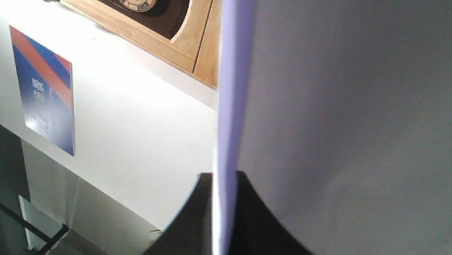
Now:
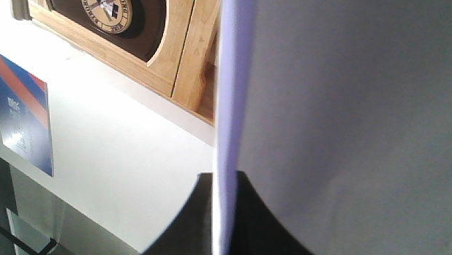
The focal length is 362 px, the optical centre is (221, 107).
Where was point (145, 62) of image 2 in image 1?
[169, 39]
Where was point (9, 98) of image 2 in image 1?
[33, 79]
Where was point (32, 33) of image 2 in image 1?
[60, 14]
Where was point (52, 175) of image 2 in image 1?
[73, 154]
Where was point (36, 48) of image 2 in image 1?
[62, 29]
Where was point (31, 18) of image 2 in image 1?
[59, 0]
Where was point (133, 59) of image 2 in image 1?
[157, 37]
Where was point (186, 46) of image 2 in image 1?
[209, 22]
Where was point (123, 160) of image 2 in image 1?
[143, 137]
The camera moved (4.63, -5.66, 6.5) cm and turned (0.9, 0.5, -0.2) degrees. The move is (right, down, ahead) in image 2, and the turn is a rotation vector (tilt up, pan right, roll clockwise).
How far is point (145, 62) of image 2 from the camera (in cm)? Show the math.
Same point in image 1: (169, 39)
Lens distortion: small
With the camera's turn undone = (169, 39) rotated by (-0.9, -0.5, 0.2) degrees = (166, 45)
Shift in x = 166 − 145 = 21 px
Pixels from centre = 166 − 221 = -55 px
Depth = (focal length × move right − pixels from centre × move ahead) ÷ shift = (362 × 4.63 − (-55) × 6.5) ÷ 21 = (1676.06 − (-357.5)) ÷ 21 = 2033.56 ÷ 21 = 96.8 cm
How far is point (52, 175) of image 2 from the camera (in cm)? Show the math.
Same point in image 1: (73, 154)
Lens distortion: small
With the camera's turn undone = (73, 154) rotated by (-0.9, -0.5, 0.2) degrees = (69, 159)
Shift in x = 69 − 52 = 17 px
Pixels from centre = 69 − 221 = -152 px
Depth = (focal length × move right − pixels from centre × move ahead) ÷ shift = (362 × 4.63 − (-152) × 6.5) ÷ 17 = (1676.06 − (-988)) ÷ 17 = 2664.06 ÷ 17 = 156.7 cm
